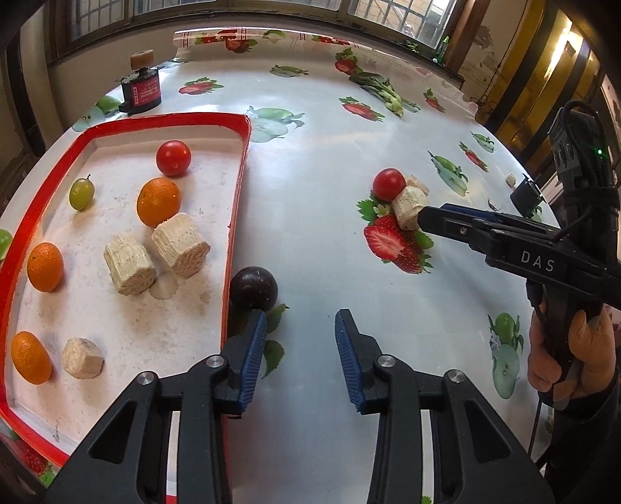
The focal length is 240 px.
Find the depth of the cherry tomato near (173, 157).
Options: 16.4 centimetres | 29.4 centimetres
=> 16.4 centimetres
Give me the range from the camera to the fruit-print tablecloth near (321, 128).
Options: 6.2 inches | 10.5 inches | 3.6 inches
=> 10.5 inches
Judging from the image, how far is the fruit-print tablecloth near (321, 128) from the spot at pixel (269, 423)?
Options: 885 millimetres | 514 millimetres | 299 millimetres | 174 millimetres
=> 299 millimetres
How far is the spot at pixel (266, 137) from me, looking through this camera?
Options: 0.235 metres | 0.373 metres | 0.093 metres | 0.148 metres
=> 0.235 metres
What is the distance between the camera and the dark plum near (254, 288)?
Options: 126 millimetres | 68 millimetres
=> 126 millimetres
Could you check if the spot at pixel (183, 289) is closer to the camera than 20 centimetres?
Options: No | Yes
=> Yes
